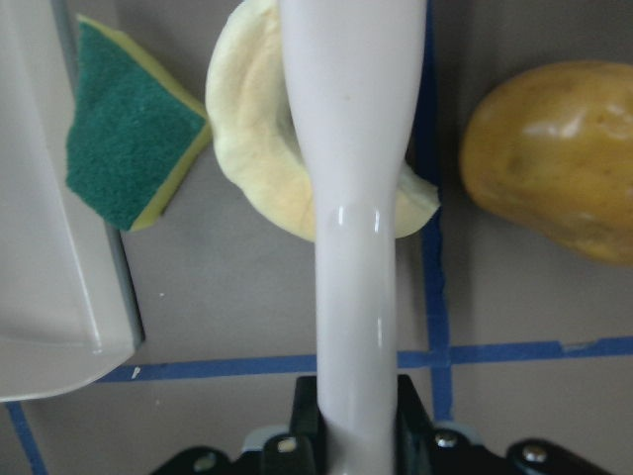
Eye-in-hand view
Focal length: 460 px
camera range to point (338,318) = 127 mm
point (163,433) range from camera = 256 mm
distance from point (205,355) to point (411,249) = 118 mm
